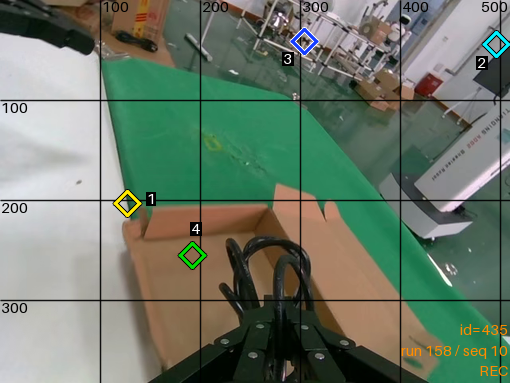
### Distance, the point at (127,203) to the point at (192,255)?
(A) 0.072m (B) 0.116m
B

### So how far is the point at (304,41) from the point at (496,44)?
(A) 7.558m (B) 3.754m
B

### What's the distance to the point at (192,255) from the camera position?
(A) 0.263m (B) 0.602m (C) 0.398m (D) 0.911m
C

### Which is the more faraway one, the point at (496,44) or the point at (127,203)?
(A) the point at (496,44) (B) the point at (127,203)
A

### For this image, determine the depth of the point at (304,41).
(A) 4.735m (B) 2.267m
A

